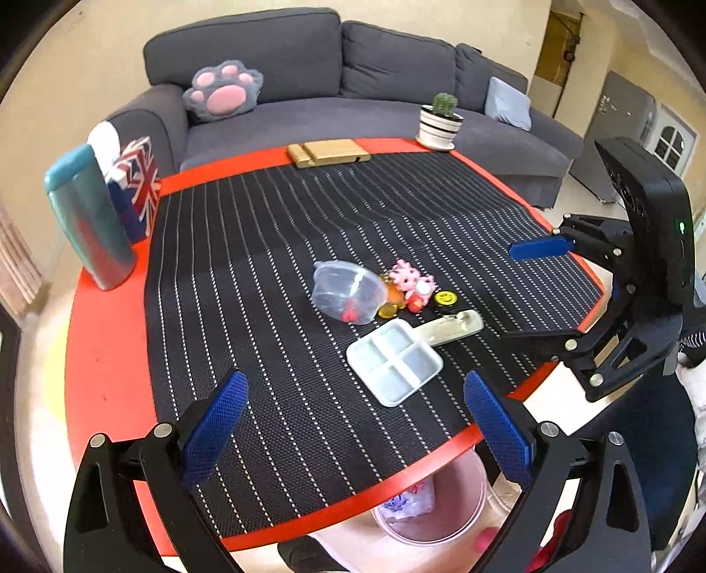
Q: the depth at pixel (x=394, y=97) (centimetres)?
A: 98.4 cm
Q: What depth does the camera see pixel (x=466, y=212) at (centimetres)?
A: 35.6 cm
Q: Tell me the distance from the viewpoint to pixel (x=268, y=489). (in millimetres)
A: 141 mm
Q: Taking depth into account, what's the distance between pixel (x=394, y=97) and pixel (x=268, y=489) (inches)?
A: 53.8 in
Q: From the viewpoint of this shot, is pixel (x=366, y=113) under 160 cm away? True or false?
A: true
